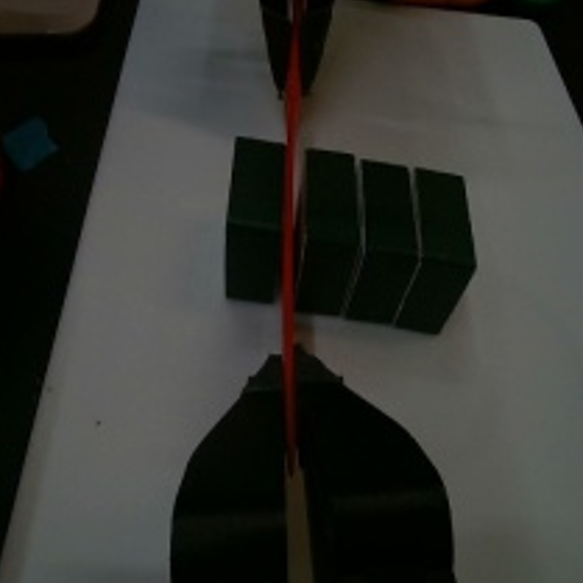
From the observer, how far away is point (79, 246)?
0.582ft

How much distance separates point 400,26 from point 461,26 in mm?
41

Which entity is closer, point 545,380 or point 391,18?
point 545,380

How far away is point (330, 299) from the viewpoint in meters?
0.165

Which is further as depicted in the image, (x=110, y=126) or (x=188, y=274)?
(x=110, y=126)

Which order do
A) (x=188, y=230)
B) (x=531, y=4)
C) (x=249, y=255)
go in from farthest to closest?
(x=531, y=4)
(x=188, y=230)
(x=249, y=255)

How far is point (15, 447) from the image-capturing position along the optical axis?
0.140 meters

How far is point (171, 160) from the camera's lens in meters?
0.204

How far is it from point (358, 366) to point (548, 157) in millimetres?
147

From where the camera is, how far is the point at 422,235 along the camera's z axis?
151mm

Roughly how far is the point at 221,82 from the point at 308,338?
0.127m

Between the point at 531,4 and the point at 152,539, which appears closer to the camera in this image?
the point at 152,539

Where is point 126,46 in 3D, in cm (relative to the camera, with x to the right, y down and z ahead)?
(-9.4, -10.5, 24.3)

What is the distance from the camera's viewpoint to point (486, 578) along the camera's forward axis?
0.135 m

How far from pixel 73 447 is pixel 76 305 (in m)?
0.044

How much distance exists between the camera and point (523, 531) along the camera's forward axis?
143mm

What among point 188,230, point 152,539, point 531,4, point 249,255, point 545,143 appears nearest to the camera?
point 152,539

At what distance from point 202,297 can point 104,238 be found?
0.049 metres

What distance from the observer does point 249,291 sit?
16.7 cm

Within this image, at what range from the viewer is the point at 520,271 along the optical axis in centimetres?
19.4

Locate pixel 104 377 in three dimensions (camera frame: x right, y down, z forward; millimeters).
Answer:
(-68, 24, 153)

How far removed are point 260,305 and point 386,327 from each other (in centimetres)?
5.1

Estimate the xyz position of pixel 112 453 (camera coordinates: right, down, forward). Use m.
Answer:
(-0.060, 0.041, 0.141)
